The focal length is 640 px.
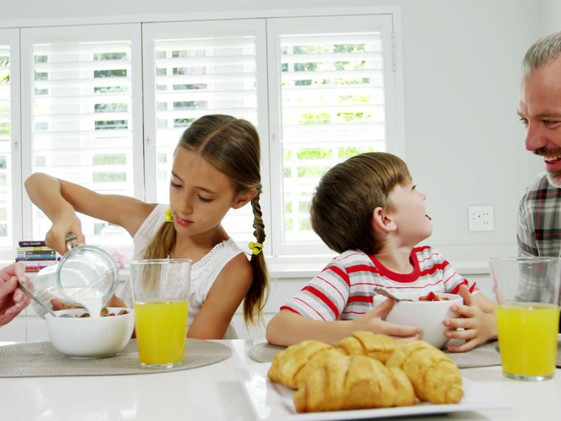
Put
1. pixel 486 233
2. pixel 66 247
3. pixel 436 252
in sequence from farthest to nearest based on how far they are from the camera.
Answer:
pixel 486 233 > pixel 436 252 > pixel 66 247

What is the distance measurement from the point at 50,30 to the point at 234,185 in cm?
198

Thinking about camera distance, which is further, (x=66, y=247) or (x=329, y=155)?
(x=329, y=155)

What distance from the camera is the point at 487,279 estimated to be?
2728mm

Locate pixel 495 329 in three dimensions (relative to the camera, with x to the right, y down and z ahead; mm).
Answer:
(357, 198, 1069)

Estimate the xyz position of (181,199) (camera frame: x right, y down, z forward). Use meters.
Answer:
(-0.24, -0.03, 1.53)

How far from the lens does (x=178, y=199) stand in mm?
1530

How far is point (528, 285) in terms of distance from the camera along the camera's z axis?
0.82 m

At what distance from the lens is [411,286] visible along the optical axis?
131 cm

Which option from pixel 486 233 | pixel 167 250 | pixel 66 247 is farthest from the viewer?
pixel 486 233

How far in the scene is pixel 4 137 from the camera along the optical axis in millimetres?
3153

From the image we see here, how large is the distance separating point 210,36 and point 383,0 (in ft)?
2.80

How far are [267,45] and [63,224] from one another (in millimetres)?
2015

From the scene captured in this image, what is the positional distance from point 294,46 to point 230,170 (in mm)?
1700

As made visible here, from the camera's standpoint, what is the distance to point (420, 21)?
3.10m

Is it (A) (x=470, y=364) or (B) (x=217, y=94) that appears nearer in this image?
(A) (x=470, y=364)

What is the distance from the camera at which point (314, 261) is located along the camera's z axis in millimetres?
3064

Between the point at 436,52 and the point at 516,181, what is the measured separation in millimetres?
725

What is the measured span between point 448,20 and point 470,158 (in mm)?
672

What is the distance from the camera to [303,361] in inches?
28.3

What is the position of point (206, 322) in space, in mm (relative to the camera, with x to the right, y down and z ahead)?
(-173, 261, 1490)

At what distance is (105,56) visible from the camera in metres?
3.18
